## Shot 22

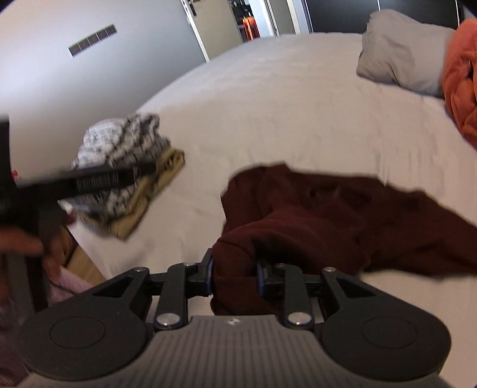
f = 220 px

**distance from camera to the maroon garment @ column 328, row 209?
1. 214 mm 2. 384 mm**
1. 214 mm

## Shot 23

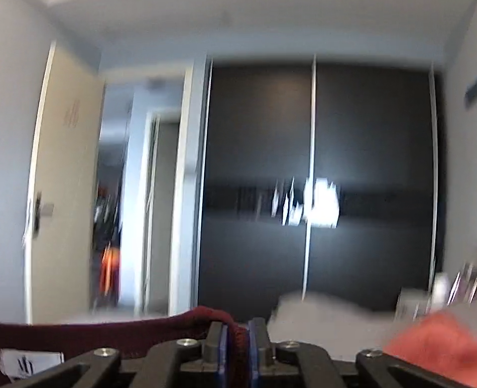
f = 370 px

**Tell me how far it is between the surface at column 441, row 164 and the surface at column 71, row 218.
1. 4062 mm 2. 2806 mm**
2. 2806 mm

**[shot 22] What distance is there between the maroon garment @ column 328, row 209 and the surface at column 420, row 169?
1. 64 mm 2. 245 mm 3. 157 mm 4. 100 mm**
2. 245 mm

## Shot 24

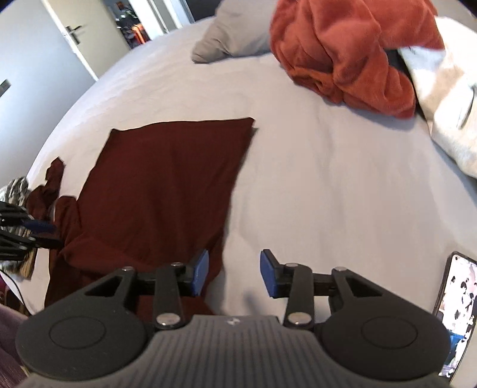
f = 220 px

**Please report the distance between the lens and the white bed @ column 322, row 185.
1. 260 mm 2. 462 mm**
1. 260 mm

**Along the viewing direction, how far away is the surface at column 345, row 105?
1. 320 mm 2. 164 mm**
1. 320 mm

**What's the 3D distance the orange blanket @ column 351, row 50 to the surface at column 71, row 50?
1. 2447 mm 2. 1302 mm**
1. 2447 mm

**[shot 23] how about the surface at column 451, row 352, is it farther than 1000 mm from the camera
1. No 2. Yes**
1. No

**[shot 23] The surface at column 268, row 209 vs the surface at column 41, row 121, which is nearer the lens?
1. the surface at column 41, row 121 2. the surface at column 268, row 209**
1. the surface at column 41, row 121

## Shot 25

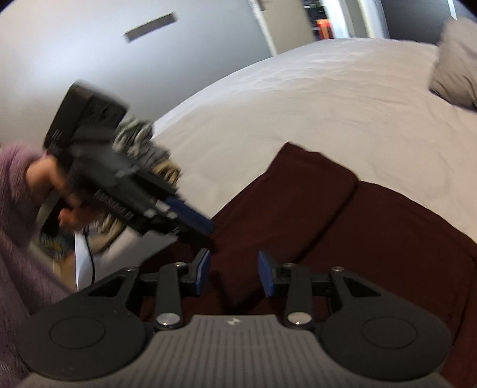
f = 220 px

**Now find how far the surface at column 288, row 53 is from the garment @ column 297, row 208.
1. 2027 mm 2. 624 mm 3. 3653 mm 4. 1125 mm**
4. 1125 mm

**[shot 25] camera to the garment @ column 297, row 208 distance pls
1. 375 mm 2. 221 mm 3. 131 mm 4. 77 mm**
2. 221 mm

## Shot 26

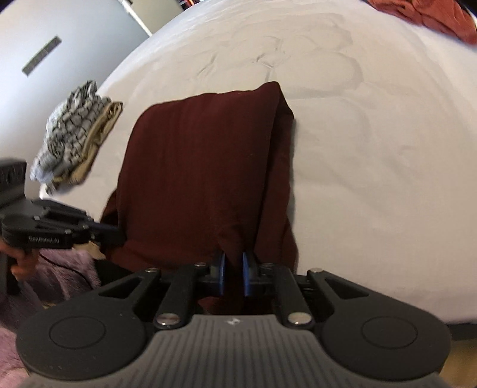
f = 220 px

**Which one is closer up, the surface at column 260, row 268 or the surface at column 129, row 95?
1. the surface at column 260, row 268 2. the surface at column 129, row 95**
1. the surface at column 260, row 268

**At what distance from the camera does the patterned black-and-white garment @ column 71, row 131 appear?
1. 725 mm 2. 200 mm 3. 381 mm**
3. 381 mm

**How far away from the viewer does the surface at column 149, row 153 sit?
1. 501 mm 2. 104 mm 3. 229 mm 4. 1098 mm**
3. 229 mm

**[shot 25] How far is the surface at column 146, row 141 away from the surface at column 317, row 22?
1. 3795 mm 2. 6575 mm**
1. 3795 mm

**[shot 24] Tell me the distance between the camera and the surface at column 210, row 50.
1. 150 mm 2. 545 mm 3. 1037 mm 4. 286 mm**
2. 545 mm

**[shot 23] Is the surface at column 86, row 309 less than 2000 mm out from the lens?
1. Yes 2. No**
2. No

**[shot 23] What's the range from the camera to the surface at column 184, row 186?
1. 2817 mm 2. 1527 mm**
1. 2817 mm

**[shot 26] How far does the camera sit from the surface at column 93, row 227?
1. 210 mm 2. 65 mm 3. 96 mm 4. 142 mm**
1. 210 mm

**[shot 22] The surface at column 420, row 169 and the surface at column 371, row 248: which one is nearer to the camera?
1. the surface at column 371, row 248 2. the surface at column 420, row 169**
1. the surface at column 371, row 248

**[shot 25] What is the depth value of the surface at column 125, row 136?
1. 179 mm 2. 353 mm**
2. 353 mm

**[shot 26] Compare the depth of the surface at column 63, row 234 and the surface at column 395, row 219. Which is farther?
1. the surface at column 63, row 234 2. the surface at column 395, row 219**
1. the surface at column 63, row 234

